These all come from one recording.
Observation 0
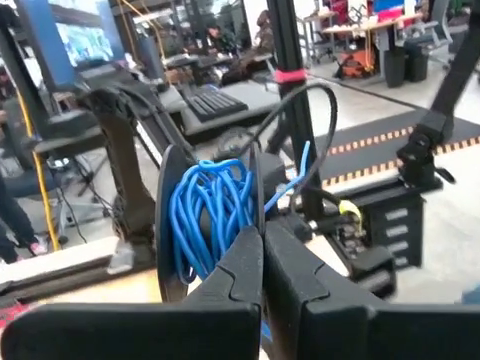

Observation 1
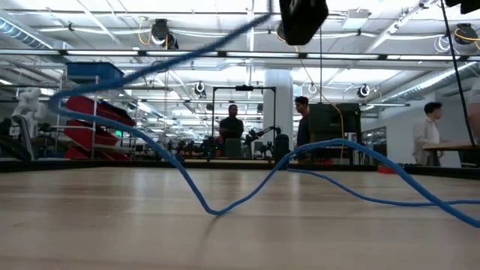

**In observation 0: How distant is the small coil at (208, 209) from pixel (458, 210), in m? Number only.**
2.11

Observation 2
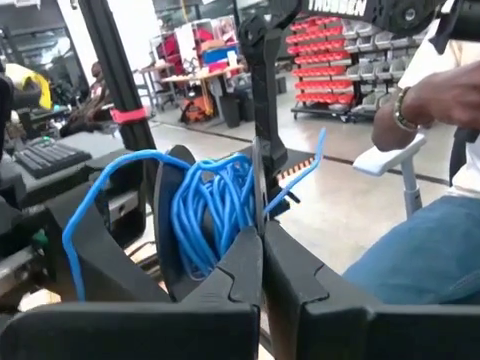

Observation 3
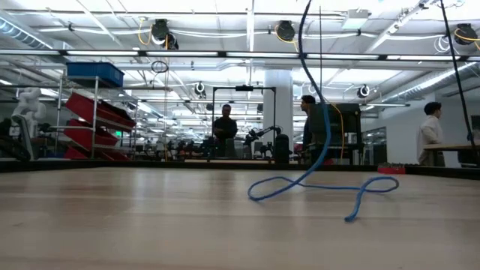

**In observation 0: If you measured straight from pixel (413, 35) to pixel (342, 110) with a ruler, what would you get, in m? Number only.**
1.45

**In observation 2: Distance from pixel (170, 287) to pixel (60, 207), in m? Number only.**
0.06

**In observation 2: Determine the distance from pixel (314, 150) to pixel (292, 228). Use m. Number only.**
1.28

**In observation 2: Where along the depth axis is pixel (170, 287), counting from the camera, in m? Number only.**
0.12

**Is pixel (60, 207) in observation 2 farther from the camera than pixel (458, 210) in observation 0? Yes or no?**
no

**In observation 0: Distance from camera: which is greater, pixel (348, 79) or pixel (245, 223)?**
pixel (348, 79)

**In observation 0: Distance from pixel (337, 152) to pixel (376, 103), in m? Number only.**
1.36

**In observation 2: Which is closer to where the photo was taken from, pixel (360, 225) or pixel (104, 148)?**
pixel (104, 148)

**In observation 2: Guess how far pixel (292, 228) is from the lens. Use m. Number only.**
2.09

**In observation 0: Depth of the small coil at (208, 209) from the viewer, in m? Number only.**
0.13

